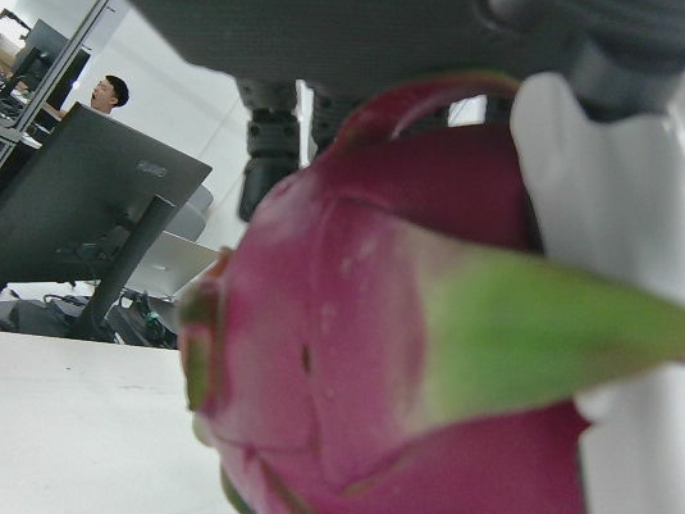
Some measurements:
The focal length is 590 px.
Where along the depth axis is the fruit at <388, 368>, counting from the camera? ~8.3 cm
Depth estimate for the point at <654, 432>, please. ~6.7 cm
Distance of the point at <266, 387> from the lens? ~9.6 cm
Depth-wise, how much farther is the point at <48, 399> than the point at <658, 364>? ~61.3 cm
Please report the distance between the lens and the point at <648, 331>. ~6.4 cm
